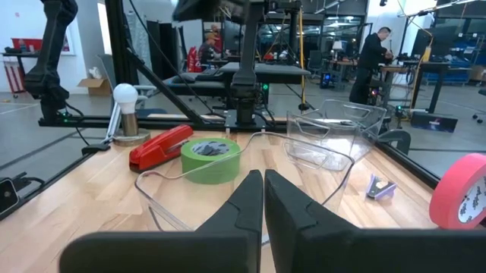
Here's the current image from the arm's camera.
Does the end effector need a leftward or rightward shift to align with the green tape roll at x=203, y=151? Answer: left
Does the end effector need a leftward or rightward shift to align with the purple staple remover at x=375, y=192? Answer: right
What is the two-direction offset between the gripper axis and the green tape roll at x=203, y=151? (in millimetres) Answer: 87 millimeters left / 146 millimeters down
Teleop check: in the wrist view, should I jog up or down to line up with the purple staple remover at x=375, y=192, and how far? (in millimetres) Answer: 189 millimeters down
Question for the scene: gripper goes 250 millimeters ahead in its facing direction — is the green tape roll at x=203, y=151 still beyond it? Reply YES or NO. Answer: YES
